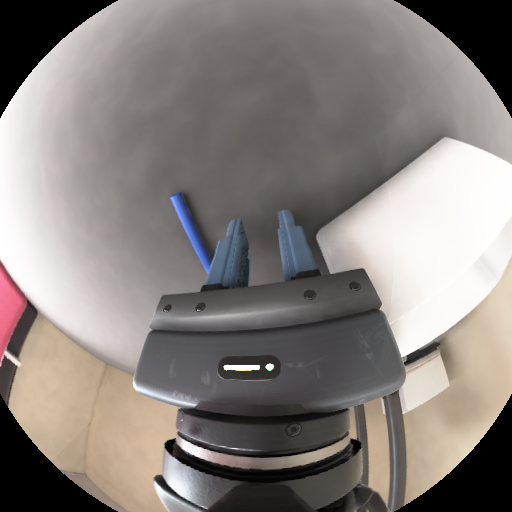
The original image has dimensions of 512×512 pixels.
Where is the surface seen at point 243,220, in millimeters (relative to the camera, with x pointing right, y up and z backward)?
(-12, 35, -171)

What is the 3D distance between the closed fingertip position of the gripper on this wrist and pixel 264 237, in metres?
0.032

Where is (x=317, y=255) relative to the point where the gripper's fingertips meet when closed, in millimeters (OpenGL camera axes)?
(66, -24, -45)

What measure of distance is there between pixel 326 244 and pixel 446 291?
0.721ft

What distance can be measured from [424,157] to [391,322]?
0.168 metres

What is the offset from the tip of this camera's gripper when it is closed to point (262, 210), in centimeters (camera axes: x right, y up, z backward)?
(0.0, 1.9, -1.2)

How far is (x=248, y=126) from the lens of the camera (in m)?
0.114

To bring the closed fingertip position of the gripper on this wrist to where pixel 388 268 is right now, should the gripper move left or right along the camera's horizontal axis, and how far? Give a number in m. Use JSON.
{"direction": "right", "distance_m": 0.081}

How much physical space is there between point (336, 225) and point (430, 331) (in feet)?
0.679

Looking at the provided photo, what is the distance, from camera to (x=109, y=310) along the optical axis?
33.3cm

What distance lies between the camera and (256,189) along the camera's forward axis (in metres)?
0.150

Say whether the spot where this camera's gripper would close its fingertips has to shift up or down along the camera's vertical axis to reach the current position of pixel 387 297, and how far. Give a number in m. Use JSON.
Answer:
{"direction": "down", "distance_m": 0.049}

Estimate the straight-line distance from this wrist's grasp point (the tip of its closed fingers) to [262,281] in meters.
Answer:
0.095

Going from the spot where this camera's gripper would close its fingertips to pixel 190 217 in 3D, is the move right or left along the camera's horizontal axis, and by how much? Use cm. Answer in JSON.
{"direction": "left", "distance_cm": 7.0}

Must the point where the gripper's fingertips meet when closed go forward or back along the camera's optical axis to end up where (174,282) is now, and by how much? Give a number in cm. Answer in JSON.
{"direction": "forward", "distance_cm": 8.5}

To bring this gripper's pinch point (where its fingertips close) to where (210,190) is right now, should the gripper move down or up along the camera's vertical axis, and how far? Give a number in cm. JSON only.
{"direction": "up", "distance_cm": 3.7}

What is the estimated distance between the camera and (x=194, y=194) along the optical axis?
153mm

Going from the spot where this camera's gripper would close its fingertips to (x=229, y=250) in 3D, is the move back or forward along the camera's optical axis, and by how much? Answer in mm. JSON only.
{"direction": "back", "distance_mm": 41}

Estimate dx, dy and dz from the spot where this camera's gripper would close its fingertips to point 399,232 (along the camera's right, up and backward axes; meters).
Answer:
(0.098, -0.007, 0.055)

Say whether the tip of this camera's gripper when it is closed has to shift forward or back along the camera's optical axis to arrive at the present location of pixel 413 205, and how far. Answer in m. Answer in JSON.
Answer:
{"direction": "back", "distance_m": 0.058}
